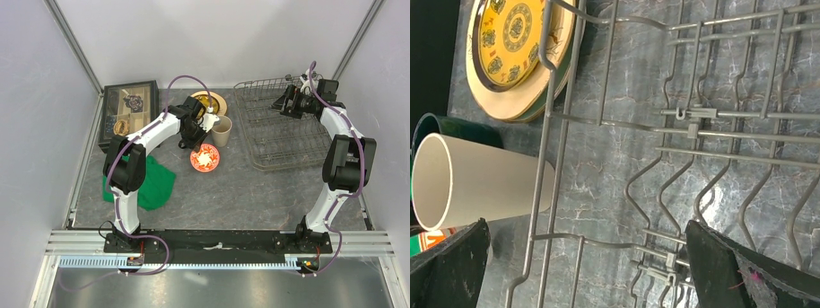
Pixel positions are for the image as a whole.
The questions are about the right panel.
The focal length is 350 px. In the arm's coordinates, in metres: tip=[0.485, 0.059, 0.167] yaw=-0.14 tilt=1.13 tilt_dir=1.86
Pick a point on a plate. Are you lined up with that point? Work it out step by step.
Plate: pixel (518, 33)
Spot straight below the gripper: (721, 223)
Gap right in the picture ≈ -0.214 m
Gap up in the picture ≈ 0.218 m
Picture right, in the arm's axes = (cos(yaw), sin(yaw)) = (cos(-0.14), sin(-0.14)) = (0.990, -0.140)
Picture up, in the arm's axes = (-sin(yaw), cos(yaw)) = (0.140, 0.990)
Move = gap right × picture right + gap up × picture up = -0.214 × (0.990, -0.140) + 0.218 × (0.140, 0.990) = (-0.181, 0.246) m
Goal = tip + move = (0.485, 0.059) + (-0.181, 0.246) = (0.304, 0.305) m
Distance to move = √((-0.181)² + 0.246²) = 0.305 m
Lined up (within 0.02 m)? 0.305 ≥ 0.02, so no
